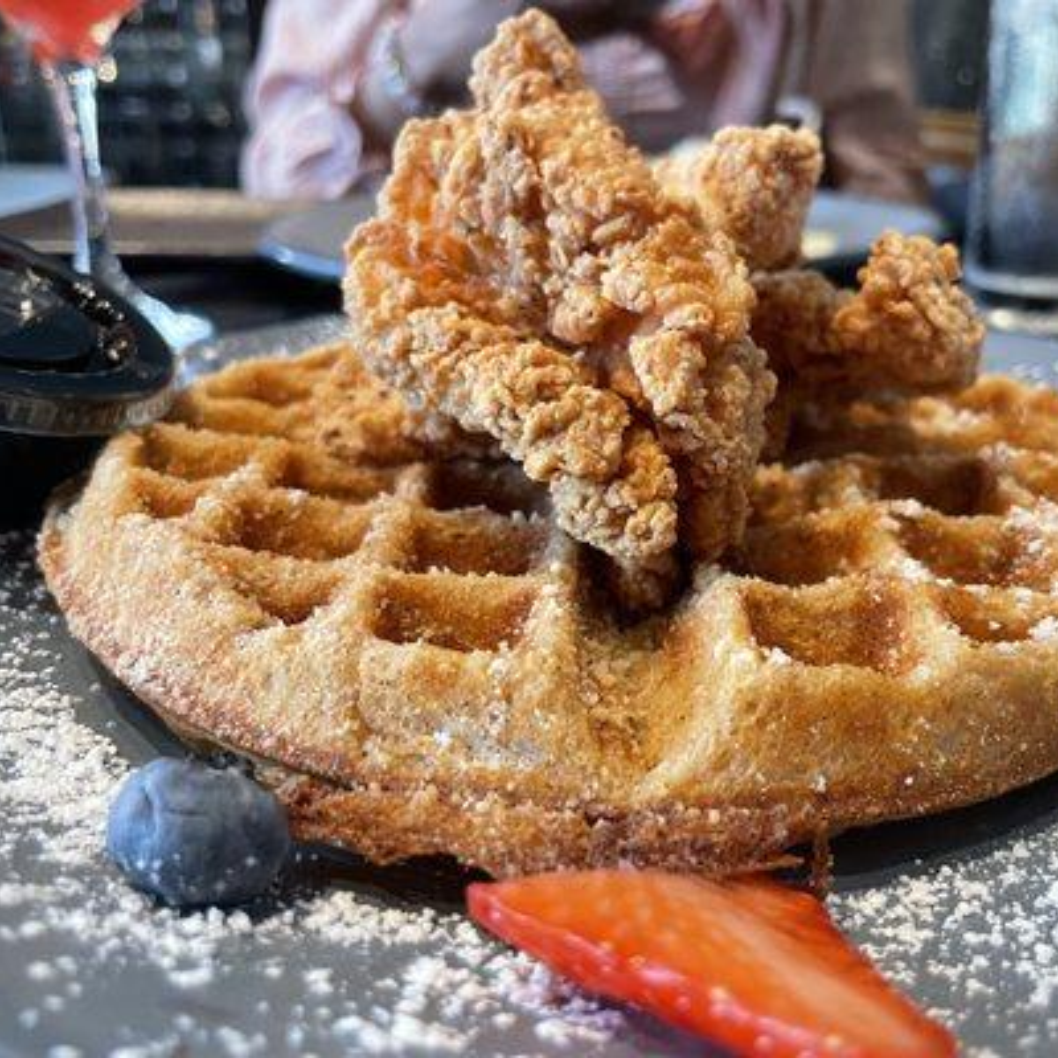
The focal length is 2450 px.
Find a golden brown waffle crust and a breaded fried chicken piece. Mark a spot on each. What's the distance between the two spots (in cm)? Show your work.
Golden brown waffle crust: pixel (659, 691), depth ≈ 34.9 cm
Breaded fried chicken piece: pixel (567, 308), depth ≈ 35.4 cm
Gap across the image ≈ 5.7 cm
Depth gap = 35.4 − 34.9 = 0.5 cm
Distance = √(gap across the image² + depth gap²) = √(5.7² + 0.5²) = 5.7 cm
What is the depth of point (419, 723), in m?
0.34
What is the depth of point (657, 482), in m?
0.34
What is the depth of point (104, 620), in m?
0.37
